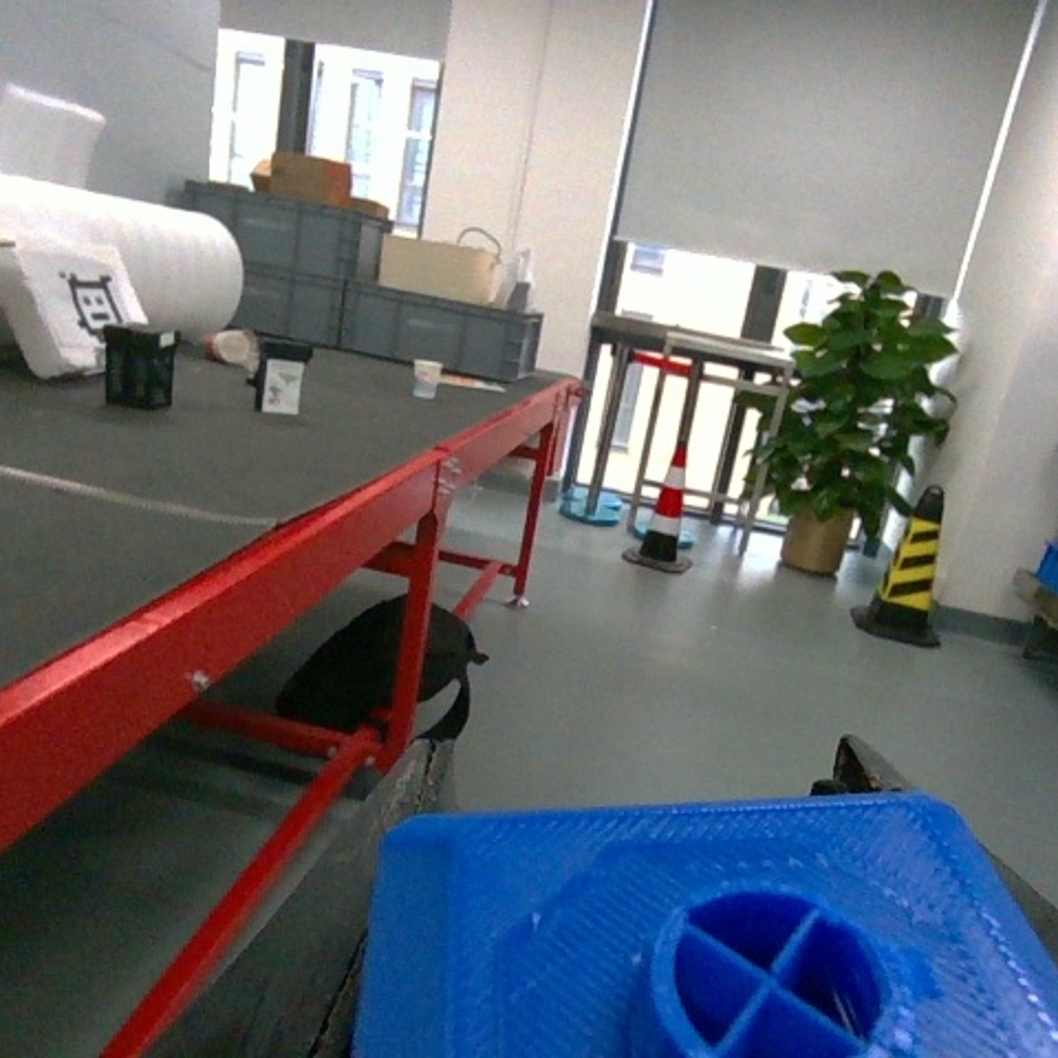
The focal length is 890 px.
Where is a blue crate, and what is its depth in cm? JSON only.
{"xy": [816, 926], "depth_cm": 6.0}
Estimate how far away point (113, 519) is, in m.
0.993
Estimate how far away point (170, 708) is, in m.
0.799
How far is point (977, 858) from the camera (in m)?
0.077
